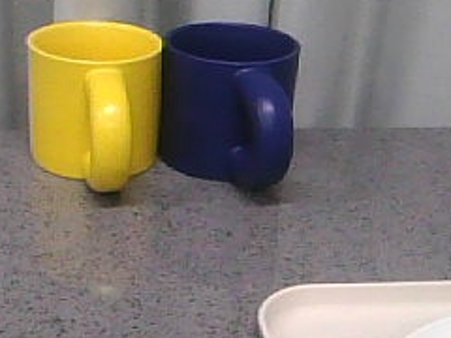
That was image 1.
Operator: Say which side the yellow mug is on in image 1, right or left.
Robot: Left
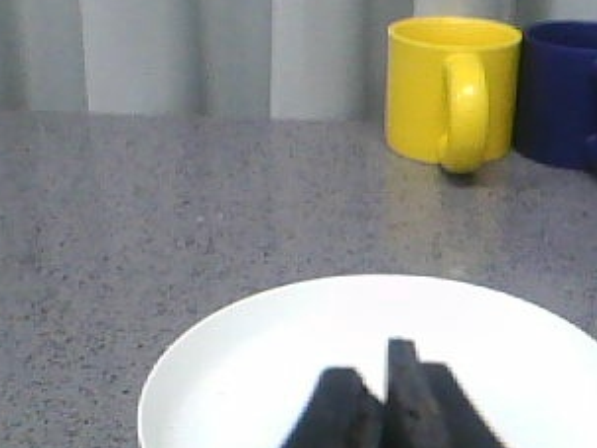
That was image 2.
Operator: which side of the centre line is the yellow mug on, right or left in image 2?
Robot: Right
